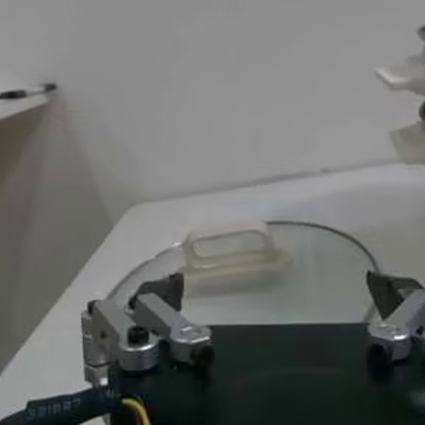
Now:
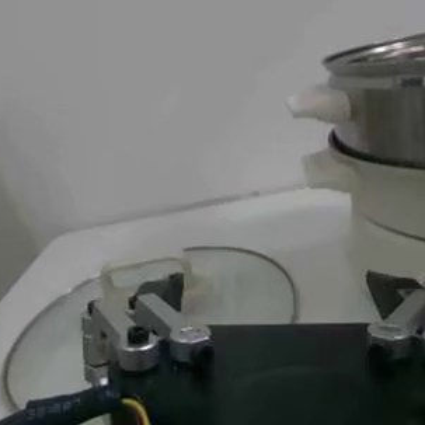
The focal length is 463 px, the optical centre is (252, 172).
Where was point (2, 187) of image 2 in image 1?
[81, 158]
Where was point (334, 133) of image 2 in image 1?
out of view
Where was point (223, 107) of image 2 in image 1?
[297, 82]
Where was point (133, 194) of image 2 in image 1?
[205, 168]
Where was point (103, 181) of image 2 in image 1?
[176, 155]
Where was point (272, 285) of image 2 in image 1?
[352, 262]
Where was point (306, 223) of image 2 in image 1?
[382, 202]
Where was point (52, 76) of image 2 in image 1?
[130, 50]
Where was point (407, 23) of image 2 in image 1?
out of view
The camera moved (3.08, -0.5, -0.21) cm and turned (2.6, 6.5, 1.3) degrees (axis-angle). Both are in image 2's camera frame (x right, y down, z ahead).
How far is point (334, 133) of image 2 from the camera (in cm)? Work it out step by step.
In image 1: out of view, so can't triangulate
Depth ≈ 42.4 cm
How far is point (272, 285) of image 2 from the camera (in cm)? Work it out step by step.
In image 1: (352, 262)
Lens distortion: small
Without the rotation = (352, 262) rotated by (-2.6, -6.5, -1.3) degrees = (301, 281)
Disparity in x = 301 − 272 = 29 px
Pixels from centre = 301 − 252 = 49 px
Depth = (focal length × move right − pixels from centre × move ahead) ÷ disparity = (463 × 3.08 − 49 × (-0.21)) ÷ 29 = (1426.04 − (-10.29)) ÷ 29 = 1436.33 ÷ 29 = 49.5 cm
